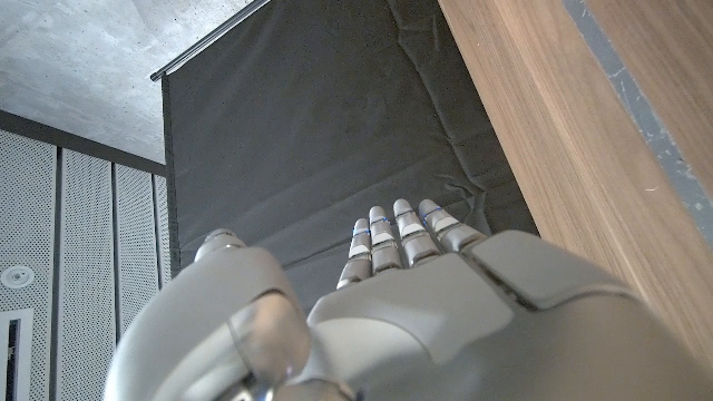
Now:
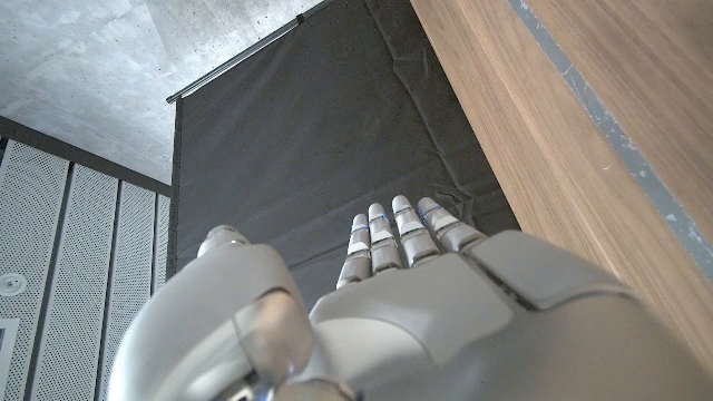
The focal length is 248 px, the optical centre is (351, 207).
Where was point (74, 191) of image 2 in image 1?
[66, 177]
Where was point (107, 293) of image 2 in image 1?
[116, 282]
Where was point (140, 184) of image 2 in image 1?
[135, 165]
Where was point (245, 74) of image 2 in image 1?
[234, 46]
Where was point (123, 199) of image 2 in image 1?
[118, 183]
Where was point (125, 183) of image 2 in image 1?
[118, 165]
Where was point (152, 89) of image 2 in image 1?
[133, 65]
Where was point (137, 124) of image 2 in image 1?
[122, 103]
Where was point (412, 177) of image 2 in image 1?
[421, 167]
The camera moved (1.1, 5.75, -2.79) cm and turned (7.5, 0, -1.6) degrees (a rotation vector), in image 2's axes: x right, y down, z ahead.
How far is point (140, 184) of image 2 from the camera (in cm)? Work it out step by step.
In image 1: (135, 165)
Lens distortion: small
With the camera's turn undone = (135, 165) rotated by (-7.5, 0, 1.6) degrees = (139, 192)
Disparity in y = 192 − 184 = 8 px, too small to triangulate
Estimated depth ≈ 141.1 cm
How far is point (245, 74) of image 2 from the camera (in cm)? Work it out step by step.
In image 1: (234, 46)
Lens distortion: small, but non-square pixels can throw off triangulation
Estimated depth ≈ 87.8 cm
